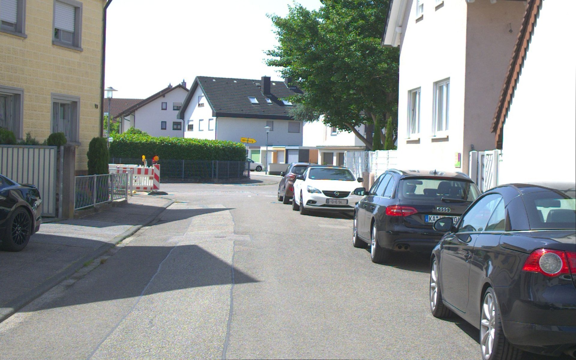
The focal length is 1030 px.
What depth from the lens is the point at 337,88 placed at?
41.1 meters

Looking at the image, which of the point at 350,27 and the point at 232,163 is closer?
the point at 350,27

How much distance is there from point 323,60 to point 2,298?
28.1 metres

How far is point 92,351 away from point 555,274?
3665 mm

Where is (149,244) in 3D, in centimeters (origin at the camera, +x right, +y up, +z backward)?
(-252, -124, -1898)

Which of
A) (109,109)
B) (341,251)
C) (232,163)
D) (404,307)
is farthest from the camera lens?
(232,163)

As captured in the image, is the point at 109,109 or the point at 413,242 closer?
the point at 413,242

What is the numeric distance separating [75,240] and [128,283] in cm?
559

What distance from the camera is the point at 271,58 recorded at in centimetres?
4204

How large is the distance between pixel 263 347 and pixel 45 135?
21.7 metres

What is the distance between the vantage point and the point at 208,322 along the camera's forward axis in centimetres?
938

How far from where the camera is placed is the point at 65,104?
101 ft

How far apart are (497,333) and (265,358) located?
1.79 metres

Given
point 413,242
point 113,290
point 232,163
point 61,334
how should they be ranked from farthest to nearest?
point 232,163 → point 413,242 → point 113,290 → point 61,334

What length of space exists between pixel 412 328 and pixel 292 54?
3340 cm

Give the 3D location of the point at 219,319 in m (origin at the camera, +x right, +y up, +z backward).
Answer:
(-0.63, -1.33, -9.63)

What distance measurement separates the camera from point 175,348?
27.0 ft

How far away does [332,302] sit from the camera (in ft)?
36.2

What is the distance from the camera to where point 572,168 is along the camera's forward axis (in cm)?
1312

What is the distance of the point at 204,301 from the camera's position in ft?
35.9

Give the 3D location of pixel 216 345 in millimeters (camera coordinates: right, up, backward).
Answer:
(-566, -1354, -8301)

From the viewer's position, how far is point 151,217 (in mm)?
26726

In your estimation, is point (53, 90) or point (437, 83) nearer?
point (437, 83)
